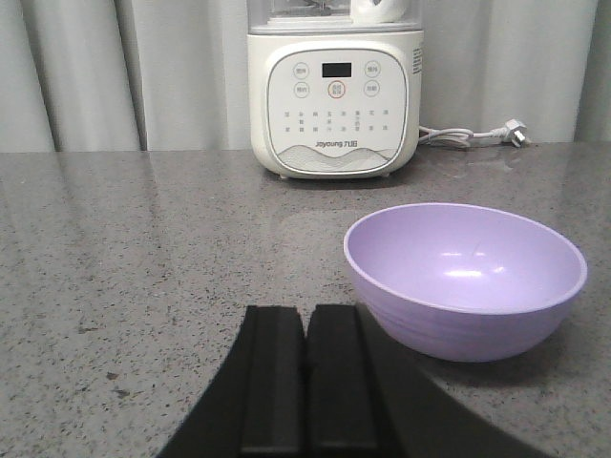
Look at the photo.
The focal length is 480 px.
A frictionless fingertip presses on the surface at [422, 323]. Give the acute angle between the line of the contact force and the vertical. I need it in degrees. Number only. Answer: 75
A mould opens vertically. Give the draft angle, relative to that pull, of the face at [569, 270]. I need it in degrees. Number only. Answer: 21
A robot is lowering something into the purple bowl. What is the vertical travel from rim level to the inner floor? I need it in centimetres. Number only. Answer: 5
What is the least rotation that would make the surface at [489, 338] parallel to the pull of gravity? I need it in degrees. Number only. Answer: 20
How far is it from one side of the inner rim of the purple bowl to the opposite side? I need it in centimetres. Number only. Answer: 13
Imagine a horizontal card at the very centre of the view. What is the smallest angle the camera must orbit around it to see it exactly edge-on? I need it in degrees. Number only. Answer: 25
